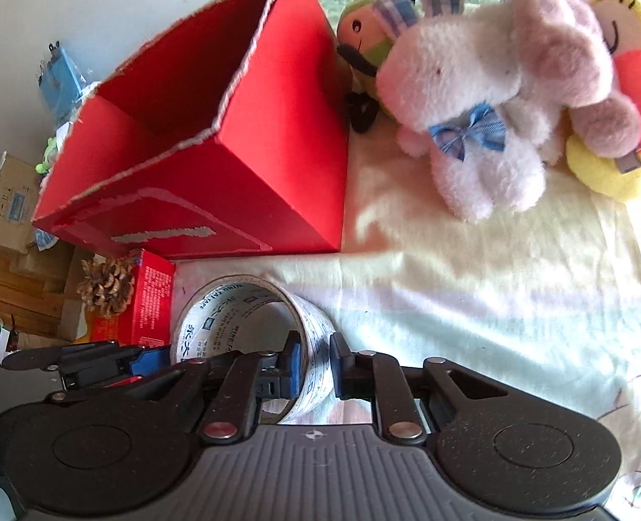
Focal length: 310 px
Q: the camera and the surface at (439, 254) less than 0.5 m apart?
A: yes
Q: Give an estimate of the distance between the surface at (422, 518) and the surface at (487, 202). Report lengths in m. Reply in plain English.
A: The vector from the surface at (422, 518) to the surface at (487, 202) has a length of 0.201 m.
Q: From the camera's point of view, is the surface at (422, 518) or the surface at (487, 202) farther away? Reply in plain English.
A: Of the pair the surface at (487, 202) and the surface at (422, 518), the one farther out is the surface at (487, 202).
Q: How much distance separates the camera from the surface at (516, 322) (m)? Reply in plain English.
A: The surface at (516, 322) sits 0.183 m from the camera.
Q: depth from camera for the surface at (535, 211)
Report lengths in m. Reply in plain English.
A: From where the picture was taken, the surface at (535, 211) is about 0.197 m away.
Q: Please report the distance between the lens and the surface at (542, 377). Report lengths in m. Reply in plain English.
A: The surface at (542, 377) is at a depth of 0.162 m.
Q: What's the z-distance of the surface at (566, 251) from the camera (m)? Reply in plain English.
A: The surface at (566, 251) appears at a camera distance of 0.180 m.
